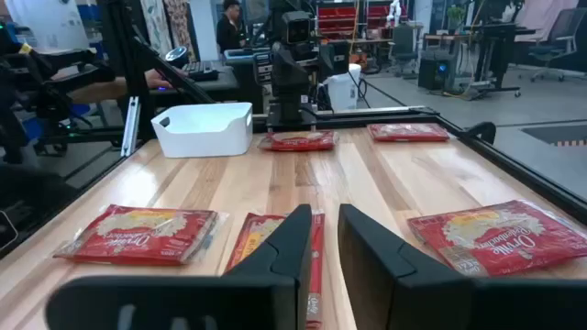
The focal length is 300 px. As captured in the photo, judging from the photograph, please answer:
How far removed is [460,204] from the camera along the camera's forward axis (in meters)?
0.422

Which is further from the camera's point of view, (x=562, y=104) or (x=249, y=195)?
(x=562, y=104)

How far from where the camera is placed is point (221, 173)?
55.0 cm

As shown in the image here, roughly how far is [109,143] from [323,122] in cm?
55.9

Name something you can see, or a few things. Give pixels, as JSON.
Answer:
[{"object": "white basket", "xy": [204, 128]}]

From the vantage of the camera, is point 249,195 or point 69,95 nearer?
point 249,195

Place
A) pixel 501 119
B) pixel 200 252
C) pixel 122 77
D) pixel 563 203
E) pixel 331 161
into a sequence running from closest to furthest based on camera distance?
pixel 200 252, pixel 563 203, pixel 331 161, pixel 122 77, pixel 501 119

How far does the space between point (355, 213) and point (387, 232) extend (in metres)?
0.017

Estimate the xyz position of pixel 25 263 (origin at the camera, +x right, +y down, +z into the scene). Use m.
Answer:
(-0.327, 0.116, 0.351)

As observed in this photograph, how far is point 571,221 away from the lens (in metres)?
0.377

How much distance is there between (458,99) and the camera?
400.1 centimetres

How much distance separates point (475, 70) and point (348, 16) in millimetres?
2079

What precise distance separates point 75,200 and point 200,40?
5.002 metres

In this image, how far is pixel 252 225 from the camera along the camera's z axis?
37.0 cm

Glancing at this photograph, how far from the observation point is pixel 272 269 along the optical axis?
0.200ft

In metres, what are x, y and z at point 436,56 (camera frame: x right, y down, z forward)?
(2.060, -1.644, 4.385)

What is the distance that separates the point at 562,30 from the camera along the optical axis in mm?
4342

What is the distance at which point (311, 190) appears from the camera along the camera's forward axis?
479 millimetres
